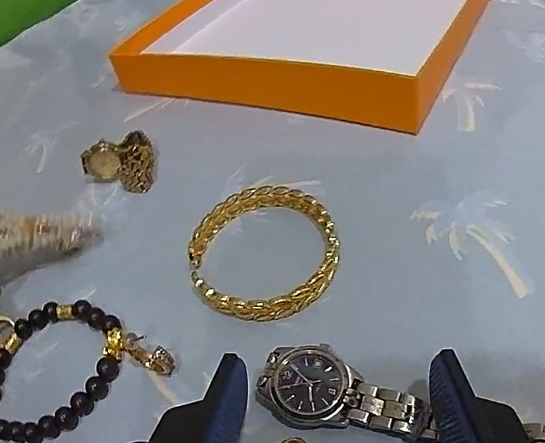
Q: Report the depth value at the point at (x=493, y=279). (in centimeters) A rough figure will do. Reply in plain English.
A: The point at (x=493, y=279) appears at a camera distance of 15 centimeters.
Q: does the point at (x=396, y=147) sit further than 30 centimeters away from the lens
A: Nope.
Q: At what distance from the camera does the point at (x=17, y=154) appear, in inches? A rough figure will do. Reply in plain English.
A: Looking through the camera, the point at (x=17, y=154) is about 11 inches away.
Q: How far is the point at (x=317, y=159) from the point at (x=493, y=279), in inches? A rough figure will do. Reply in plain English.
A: The real-world distance between the point at (x=317, y=159) and the point at (x=493, y=279) is approximately 4 inches.
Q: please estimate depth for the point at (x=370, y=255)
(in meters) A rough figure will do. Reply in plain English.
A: Looking through the camera, the point at (x=370, y=255) is about 0.17 meters away.
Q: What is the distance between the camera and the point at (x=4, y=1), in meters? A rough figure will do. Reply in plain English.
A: The distance from the camera to the point at (x=4, y=1) is 0.49 meters.
